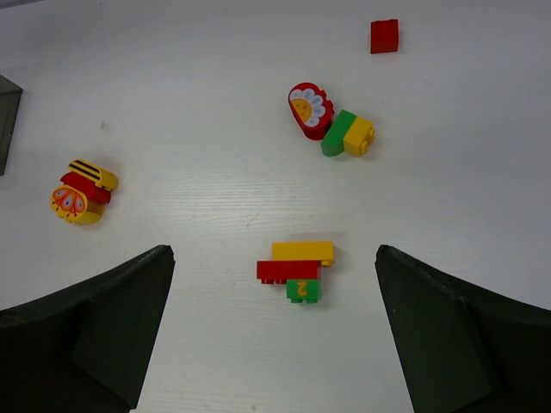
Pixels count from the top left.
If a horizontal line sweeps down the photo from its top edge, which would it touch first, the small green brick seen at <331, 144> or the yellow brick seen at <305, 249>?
the small green brick
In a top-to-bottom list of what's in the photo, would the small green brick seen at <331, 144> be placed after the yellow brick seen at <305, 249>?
no
